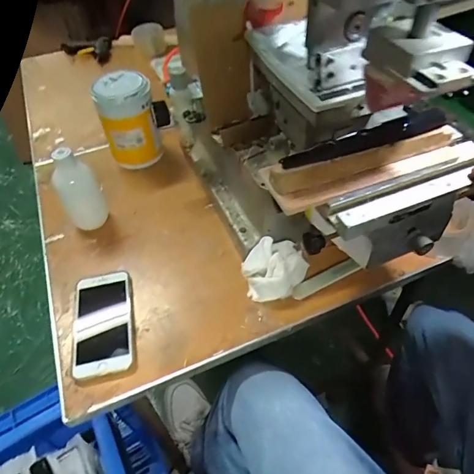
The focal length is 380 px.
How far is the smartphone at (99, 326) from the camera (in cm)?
53.8
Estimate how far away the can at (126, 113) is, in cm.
74.1
